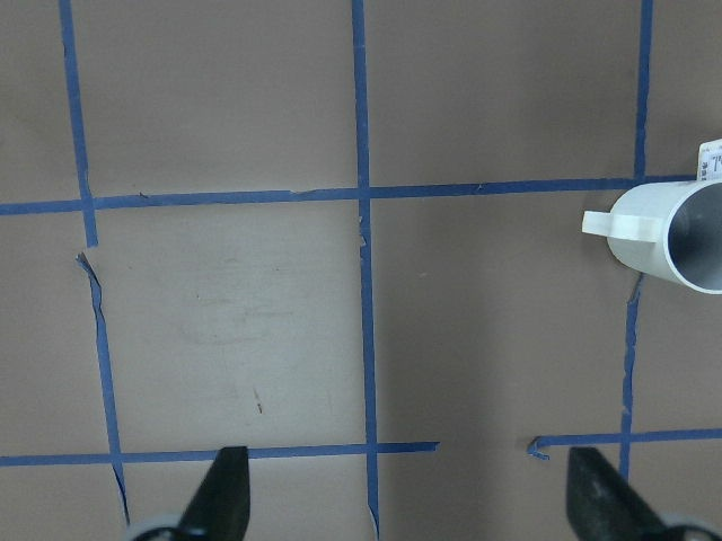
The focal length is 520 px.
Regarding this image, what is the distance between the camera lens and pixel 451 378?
0.48 metres

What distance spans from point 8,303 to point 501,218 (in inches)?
17.55

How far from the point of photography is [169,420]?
48.5 centimetres

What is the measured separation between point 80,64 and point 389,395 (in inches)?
15.39

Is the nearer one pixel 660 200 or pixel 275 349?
pixel 660 200

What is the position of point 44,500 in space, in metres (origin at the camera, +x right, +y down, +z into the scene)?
(-0.307, 0.222, 0.496)

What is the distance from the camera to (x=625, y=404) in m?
0.49

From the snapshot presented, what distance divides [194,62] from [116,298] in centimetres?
21.6

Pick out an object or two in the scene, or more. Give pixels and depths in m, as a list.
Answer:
- cup (666, 231): 0.365 m

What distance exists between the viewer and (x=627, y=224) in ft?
1.25

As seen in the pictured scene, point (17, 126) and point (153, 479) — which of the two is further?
point (153, 479)

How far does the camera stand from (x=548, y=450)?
49.4 centimetres

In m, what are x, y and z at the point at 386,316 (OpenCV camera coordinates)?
(0.018, 0.042, 0.472)

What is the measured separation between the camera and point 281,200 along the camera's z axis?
454mm

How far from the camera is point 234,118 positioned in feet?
1.45

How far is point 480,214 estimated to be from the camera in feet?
1.50

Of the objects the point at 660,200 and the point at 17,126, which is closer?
the point at 660,200

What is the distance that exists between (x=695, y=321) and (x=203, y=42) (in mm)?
498
